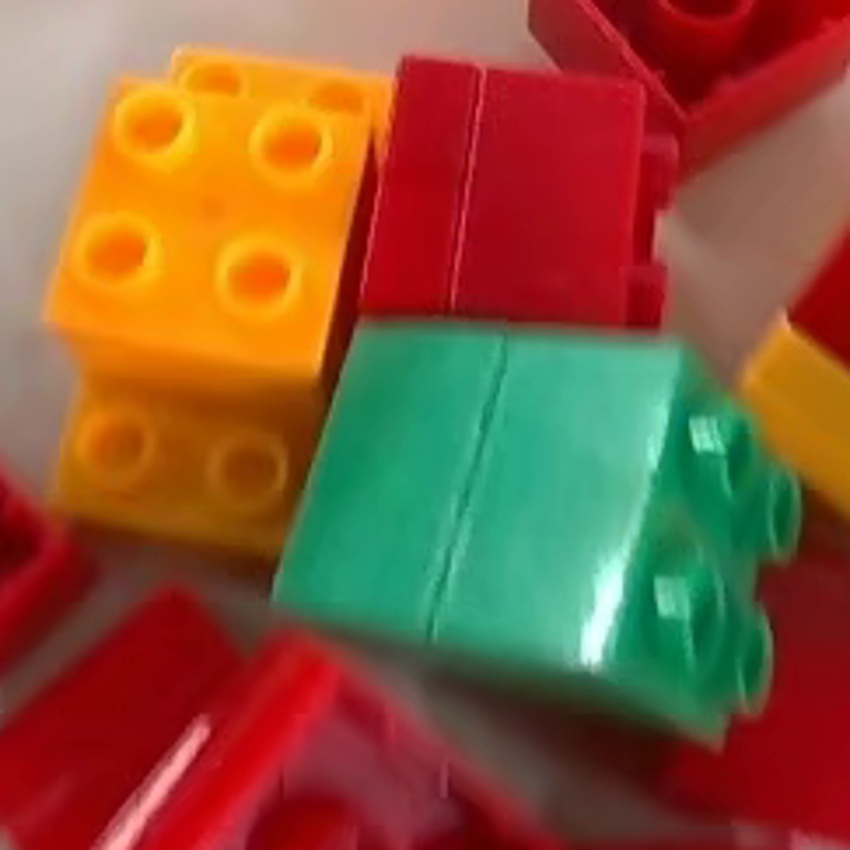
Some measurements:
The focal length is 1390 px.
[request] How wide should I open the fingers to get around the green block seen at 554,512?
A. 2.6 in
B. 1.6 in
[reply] B
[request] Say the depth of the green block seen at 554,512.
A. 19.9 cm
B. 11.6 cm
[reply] B
